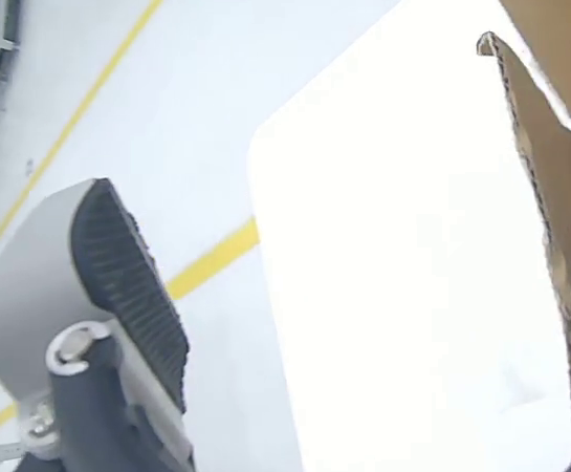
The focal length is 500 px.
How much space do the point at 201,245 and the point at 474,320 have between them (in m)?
1.554

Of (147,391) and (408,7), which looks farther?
(408,7)

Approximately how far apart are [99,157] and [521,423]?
264.9 centimetres

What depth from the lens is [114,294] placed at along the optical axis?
103mm

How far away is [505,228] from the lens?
397mm

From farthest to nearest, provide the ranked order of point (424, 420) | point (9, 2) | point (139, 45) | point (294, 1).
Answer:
point (9, 2), point (139, 45), point (294, 1), point (424, 420)

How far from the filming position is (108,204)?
4.41 inches

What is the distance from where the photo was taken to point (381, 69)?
515 mm

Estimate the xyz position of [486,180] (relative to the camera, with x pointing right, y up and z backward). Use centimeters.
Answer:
(17.4, 4.7, -41.3)

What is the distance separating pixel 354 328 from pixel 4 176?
4.139 meters

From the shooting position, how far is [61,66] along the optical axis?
334.1 centimetres

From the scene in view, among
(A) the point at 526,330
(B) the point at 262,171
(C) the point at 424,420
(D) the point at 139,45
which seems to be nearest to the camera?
(A) the point at 526,330

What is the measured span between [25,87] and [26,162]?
2.166 ft

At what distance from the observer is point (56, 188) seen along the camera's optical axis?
313.9 centimetres

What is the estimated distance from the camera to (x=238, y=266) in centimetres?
172.4

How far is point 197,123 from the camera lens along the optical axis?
2010mm

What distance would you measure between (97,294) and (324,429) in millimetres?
493

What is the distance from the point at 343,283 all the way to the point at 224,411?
1299 millimetres

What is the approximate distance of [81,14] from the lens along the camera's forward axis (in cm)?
317.4

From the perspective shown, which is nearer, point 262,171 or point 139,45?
point 262,171

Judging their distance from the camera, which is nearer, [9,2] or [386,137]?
[386,137]

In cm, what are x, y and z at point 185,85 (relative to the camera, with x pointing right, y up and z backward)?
(-40.7, 61.8, -211.4)

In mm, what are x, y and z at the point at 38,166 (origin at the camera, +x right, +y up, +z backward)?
(-1561, 450, -3446)
